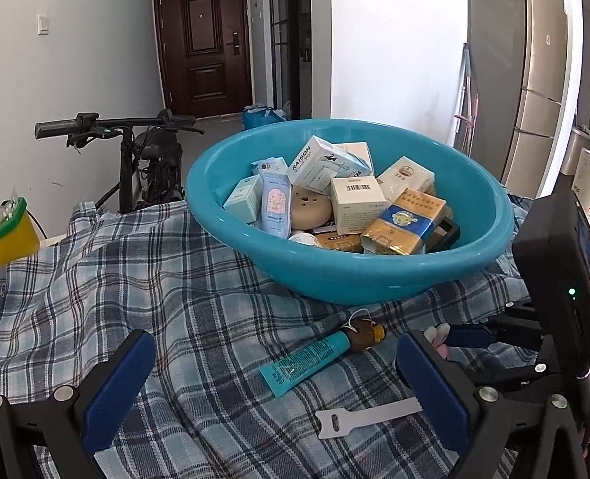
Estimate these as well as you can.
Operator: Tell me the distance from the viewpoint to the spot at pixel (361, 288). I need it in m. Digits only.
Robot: 0.21
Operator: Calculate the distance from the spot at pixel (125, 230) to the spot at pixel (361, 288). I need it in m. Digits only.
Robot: 0.31
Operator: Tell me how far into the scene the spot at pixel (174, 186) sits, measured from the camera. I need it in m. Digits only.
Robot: 1.22
